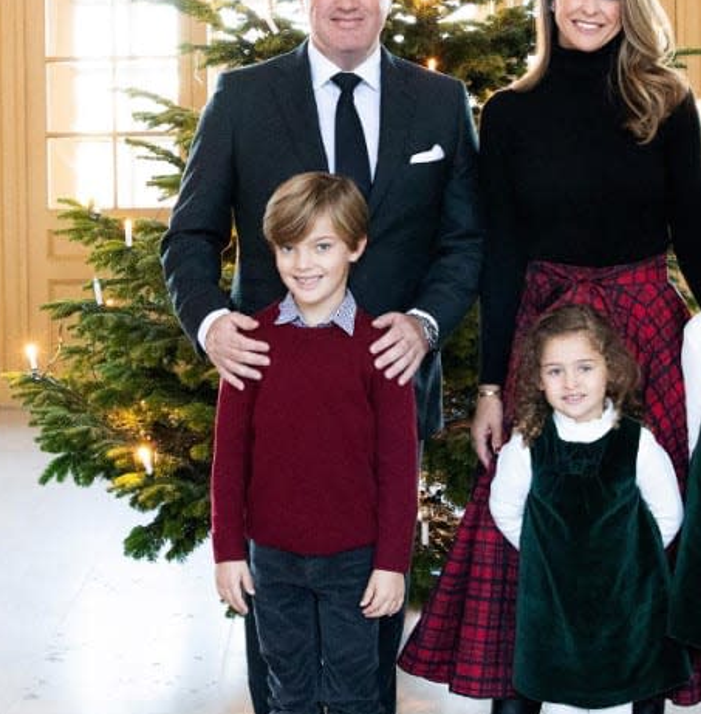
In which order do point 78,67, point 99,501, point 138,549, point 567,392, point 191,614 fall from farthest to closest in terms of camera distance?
point 78,67
point 99,501
point 191,614
point 138,549
point 567,392

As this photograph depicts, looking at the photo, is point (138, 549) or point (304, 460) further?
point (138, 549)

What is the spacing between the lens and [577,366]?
2.57 meters

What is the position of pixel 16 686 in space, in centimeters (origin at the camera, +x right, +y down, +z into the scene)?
(-80, 79, 393)

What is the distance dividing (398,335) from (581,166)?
17.4 inches

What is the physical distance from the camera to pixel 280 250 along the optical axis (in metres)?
2.60

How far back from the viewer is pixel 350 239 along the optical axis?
2.60m

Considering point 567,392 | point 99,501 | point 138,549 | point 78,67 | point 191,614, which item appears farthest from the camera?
point 78,67

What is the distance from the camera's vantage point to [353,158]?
111 inches

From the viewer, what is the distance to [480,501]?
2.82m

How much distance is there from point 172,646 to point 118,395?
0.86 m

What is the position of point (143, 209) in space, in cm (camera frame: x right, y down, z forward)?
(-129, -92, 1025)

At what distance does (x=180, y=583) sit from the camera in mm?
5206

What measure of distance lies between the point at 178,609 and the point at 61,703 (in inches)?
41.0

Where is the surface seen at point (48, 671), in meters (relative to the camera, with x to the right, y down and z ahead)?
(-0.75, 0.78, 4.08)

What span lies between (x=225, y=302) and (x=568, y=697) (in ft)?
2.83

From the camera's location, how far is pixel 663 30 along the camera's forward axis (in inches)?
109

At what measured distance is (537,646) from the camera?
2.61 meters

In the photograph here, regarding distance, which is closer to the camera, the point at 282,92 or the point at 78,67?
the point at 282,92

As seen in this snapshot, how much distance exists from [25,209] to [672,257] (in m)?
6.78

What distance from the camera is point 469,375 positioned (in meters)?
3.99

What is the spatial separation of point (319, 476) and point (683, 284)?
5.66ft

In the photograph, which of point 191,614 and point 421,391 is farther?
point 191,614
